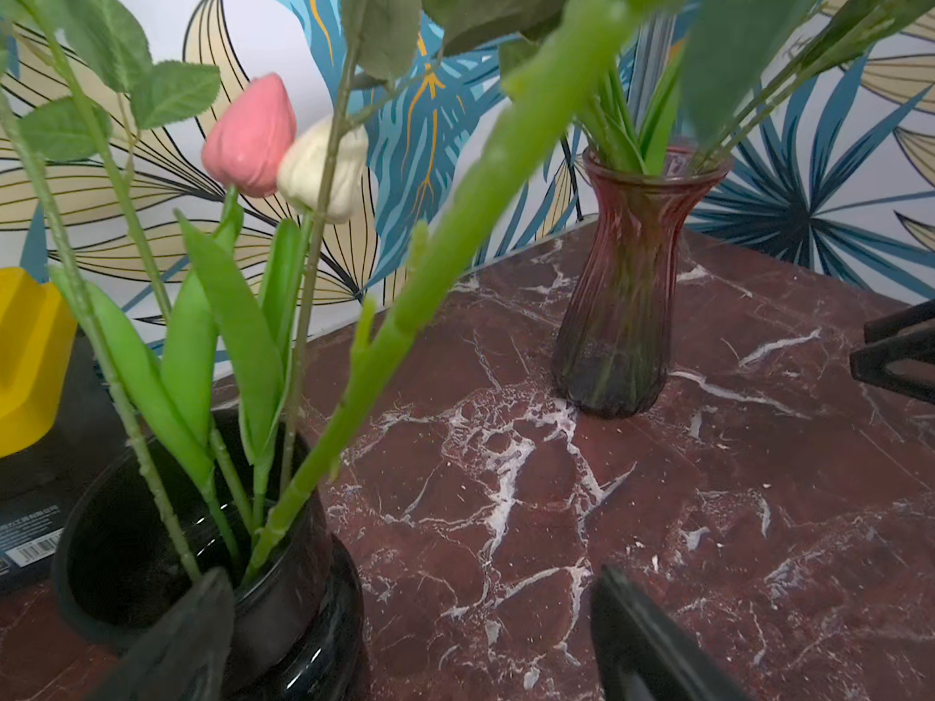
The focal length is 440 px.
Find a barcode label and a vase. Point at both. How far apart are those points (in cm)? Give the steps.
Barcode label: pixel (41, 546), depth ≈ 31.6 cm
Vase: pixel (610, 355), depth ≈ 38.4 cm
Offset across the image ≈ 45.6 cm
Depth offset = 38.4 - 31.6 = 6.8 cm
Straight-line distance = √(offset across the image² + depth offset²) = √(45.6² + 6.8²) = 46.1 cm
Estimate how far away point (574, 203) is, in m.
0.777
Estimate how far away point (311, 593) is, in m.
0.176
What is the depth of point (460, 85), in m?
0.565
